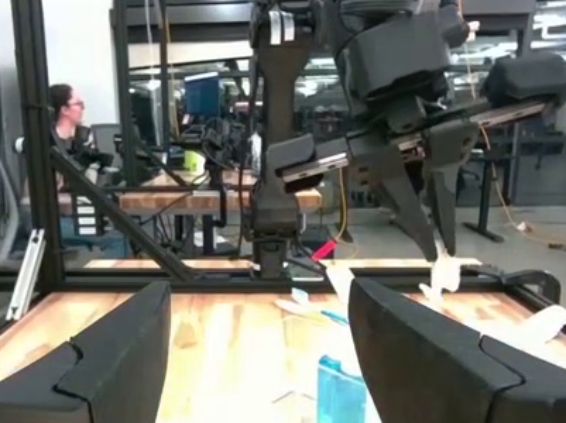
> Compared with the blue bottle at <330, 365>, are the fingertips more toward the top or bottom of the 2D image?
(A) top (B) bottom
A
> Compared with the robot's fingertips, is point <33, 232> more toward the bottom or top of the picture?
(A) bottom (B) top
B
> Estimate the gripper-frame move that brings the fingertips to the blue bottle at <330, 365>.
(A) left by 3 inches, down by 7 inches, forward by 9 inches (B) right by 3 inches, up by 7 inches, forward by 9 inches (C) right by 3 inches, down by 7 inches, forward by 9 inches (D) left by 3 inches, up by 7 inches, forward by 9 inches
C
